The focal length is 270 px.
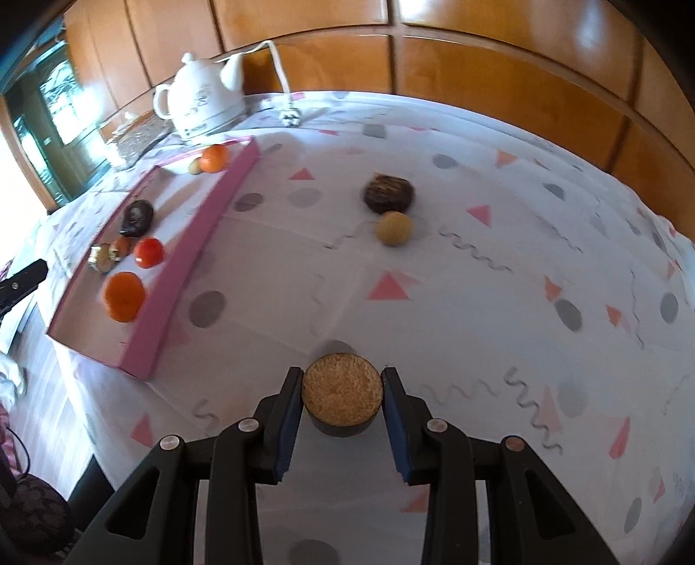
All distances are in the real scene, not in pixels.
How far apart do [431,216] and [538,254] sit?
0.105 meters

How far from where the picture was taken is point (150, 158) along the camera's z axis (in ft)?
1.383

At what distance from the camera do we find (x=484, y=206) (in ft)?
0.709

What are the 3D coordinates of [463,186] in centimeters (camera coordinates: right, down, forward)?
(12.4, -11.9, 23.2)

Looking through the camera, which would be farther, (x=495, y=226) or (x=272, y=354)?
(x=495, y=226)

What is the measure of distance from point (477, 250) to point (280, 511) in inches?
8.79

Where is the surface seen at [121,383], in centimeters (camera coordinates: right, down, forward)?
(-17.4, 6.3, 15.0)

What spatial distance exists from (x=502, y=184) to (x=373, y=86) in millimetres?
291

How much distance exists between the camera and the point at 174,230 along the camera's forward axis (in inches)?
9.14

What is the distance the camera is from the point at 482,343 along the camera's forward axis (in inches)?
5.99

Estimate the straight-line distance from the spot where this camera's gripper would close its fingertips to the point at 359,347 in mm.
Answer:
32

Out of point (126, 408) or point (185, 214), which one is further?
point (185, 214)

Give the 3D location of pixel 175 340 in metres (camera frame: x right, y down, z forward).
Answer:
(-0.121, 0.027, 0.167)

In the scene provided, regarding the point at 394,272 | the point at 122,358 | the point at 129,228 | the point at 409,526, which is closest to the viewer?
the point at 409,526

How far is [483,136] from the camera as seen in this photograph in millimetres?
278

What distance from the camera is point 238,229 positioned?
221 mm

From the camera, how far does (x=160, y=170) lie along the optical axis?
305mm

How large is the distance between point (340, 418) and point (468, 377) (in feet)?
0.287

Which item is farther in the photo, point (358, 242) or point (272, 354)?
point (358, 242)

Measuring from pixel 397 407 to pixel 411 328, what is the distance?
0.257ft

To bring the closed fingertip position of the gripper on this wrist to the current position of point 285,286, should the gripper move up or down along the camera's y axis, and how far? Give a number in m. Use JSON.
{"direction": "up", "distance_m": 0.049}

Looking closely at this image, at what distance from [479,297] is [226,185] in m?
0.250

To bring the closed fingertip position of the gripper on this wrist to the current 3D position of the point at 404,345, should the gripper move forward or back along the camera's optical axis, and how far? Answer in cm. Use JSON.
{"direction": "forward", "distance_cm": 2.7}

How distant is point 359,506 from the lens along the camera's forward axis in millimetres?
108

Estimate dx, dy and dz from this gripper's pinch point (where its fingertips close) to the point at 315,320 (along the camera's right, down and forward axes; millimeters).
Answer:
(-18, -26, 40)

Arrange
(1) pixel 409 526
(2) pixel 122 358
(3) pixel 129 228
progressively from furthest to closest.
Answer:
(3) pixel 129 228
(2) pixel 122 358
(1) pixel 409 526

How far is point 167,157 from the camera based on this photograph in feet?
1.270
